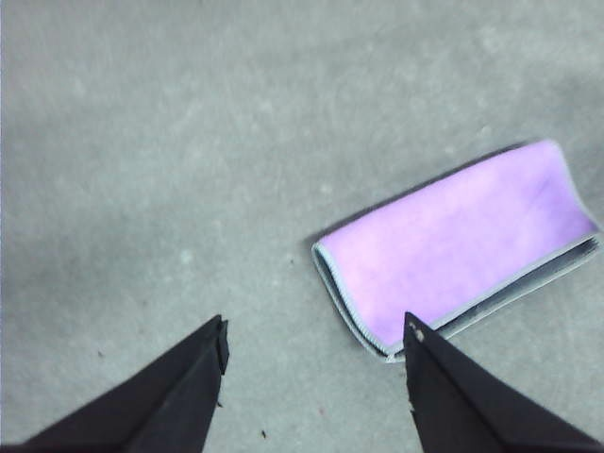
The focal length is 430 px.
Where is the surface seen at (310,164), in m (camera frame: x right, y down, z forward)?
(-0.004, -0.053, 0.368)

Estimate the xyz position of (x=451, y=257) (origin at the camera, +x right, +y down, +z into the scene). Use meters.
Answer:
(0.118, 0.027, 0.369)

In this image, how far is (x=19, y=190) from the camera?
30.9 centimetres

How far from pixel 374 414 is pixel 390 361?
0.05 meters

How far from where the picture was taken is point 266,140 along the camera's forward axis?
0.36 metres

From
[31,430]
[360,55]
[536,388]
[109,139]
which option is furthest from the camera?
[360,55]

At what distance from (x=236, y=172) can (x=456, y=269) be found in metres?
0.20

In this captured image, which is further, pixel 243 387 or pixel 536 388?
pixel 536 388

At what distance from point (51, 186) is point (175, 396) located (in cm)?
28.7

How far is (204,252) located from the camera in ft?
1.08

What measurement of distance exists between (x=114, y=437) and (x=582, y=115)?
52.4 cm

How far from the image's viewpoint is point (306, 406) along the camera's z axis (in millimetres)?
319

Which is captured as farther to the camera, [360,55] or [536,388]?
[360,55]

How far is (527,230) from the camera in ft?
1.30

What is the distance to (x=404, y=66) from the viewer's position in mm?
418

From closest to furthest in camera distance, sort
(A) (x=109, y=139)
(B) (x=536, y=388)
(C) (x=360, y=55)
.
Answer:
(A) (x=109, y=139), (B) (x=536, y=388), (C) (x=360, y=55)

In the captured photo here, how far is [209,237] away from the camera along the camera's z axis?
13.10 inches

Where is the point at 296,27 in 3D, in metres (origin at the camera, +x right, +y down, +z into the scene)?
(-0.016, -0.184, 0.400)

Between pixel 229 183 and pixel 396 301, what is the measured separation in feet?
0.54

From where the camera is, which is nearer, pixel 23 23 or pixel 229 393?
pixel 229 393

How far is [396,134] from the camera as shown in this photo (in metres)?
0.40

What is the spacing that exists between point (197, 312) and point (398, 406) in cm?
17.1

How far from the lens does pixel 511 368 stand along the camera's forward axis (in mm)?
365
